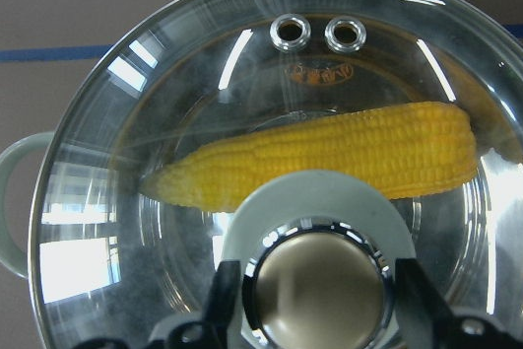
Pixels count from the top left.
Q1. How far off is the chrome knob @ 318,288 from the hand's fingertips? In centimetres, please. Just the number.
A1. 2.1

